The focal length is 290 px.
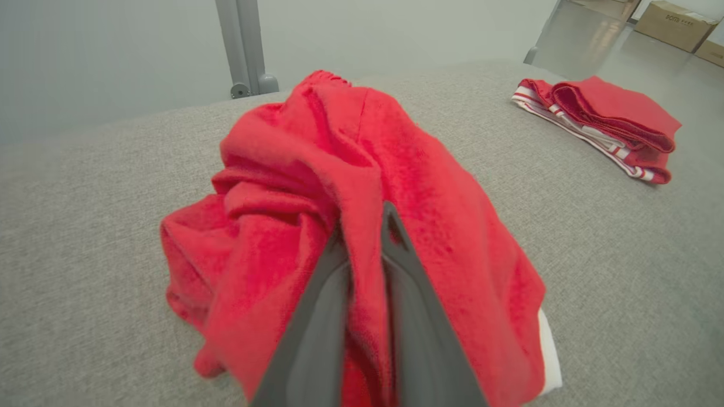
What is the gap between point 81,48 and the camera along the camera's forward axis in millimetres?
373

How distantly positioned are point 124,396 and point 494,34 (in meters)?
1.037

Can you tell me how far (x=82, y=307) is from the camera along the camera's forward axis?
0.132m

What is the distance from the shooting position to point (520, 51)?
36.49 inches

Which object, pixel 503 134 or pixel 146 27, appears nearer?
pixel 503 134

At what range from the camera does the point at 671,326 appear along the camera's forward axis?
0.173m

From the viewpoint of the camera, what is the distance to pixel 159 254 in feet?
0.511

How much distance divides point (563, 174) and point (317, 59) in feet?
1.709

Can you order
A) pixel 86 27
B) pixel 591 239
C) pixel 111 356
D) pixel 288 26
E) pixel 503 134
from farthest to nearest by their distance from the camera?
pixel 288 26 > pixel 86 27 > pixel 503 134 > pixel 591 239 > pixel 111 356

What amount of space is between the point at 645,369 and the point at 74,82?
2.265ft

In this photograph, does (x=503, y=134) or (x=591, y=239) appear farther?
(x=503, y=134)

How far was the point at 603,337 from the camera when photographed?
6.38 inches

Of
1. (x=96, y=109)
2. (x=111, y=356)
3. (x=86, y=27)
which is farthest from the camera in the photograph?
(x=96, y=109)

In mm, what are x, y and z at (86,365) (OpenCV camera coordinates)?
(-121, 71, 118)

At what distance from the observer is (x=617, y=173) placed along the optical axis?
0.887ft

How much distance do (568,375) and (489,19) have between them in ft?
2.957

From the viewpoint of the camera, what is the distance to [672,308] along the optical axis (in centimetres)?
18.1

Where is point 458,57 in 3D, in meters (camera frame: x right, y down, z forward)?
(0.278, -0.420, 0.803)

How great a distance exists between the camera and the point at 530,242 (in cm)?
19.8

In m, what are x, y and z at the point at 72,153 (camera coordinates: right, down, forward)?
(-0.218, -0.038, 0.203)

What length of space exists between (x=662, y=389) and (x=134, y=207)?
328mm

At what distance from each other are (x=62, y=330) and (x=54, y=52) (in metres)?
0.457

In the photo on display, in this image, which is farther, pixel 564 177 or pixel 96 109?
pixel 96 109
